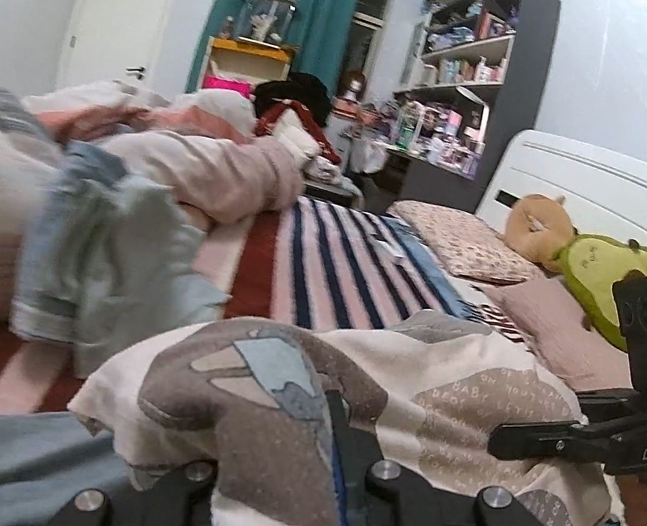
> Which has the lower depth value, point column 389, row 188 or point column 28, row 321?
point column 28, row 321
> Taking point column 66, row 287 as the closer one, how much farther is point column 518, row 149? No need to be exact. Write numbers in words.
one hundred nineteen centimetres
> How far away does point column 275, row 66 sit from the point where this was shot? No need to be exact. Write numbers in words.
two hundred fifty-one centimetres
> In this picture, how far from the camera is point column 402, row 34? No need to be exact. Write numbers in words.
two hundred sixty-six centimetres
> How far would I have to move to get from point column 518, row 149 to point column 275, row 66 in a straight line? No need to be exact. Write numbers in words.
one hundred eighty-nine centimetres
